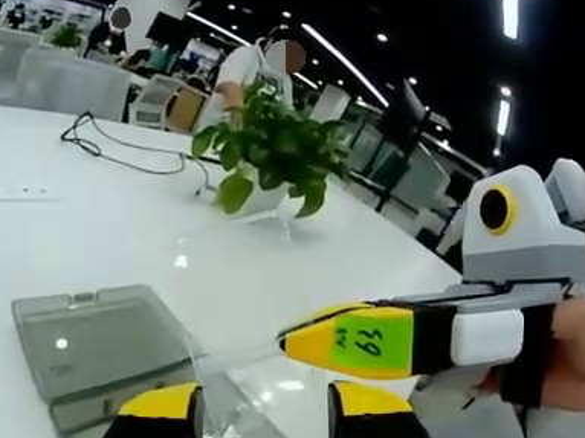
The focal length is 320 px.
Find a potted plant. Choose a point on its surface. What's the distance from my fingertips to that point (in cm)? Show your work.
Where the fingertips would meet: at (271, 394), depth: about 11.6 cm
Potted plant: at (271, 147), depth: about 63.1 cm
Ahead = object depth - fingertip depth = 63.1 - 11.6 = 51.5 cm
Right of the fingertips: about 1.4 cm
Down from the fingertips: about -25.4 cm
Distance = sqrt(ahead^2 + right^2 + down^2) = sqrt(51.5^2 + 1.4^2 + (-25.4)^2) = 57.4 cm
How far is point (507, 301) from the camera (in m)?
0.100
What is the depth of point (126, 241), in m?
0.450
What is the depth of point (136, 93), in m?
2.408
